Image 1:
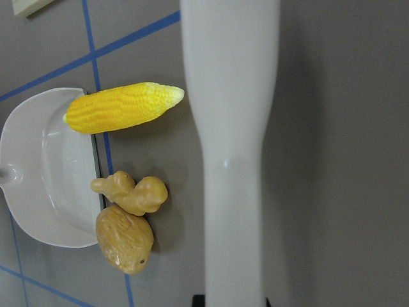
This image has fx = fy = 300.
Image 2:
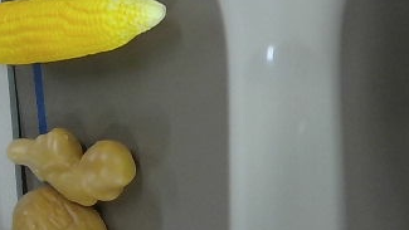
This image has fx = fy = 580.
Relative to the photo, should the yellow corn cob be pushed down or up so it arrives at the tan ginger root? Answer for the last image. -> Down
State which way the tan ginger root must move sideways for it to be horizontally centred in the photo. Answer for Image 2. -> Right
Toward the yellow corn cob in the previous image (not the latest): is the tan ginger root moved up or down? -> Up
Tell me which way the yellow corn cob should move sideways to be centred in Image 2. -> Right
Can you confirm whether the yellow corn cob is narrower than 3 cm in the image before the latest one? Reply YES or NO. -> NO
